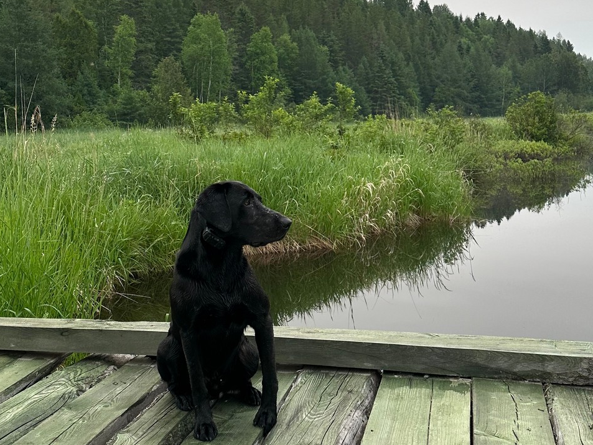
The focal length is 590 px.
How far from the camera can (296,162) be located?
9.47m

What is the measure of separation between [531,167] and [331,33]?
194ft

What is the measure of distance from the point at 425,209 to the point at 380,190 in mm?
1517

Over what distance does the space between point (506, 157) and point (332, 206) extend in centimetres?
1614

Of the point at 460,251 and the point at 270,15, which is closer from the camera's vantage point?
the point at 460,251

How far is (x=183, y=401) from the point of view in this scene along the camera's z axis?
2135 millimetres

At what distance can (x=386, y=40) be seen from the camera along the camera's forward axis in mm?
78663

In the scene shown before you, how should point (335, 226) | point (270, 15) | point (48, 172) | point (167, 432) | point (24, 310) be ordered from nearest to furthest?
point (167, 432)
point (24, 310)
point (48, 172)
point (335, 226)
point (270, 15)

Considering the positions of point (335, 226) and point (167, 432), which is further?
point (335, 226)

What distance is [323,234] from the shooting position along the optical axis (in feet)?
28.7

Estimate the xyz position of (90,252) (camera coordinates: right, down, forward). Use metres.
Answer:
(-2.08, 0.30, 5.86)

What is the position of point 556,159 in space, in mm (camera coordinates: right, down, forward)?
(10872, -2668, 24827)

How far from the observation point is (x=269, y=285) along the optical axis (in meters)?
7.23

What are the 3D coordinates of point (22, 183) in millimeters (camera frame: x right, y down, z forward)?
(-2737, -393, 5774)

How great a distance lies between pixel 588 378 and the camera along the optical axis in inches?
90.1

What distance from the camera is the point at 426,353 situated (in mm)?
2393

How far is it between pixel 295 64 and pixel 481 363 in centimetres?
6568

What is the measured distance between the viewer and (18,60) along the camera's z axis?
124 feet

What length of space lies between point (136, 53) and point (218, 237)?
5984cm

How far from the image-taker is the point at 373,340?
2448 mm

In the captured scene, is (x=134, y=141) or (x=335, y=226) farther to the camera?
(x=134, y=141)

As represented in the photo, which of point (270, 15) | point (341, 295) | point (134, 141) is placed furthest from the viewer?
point (270, 15)

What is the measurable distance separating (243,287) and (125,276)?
502cm
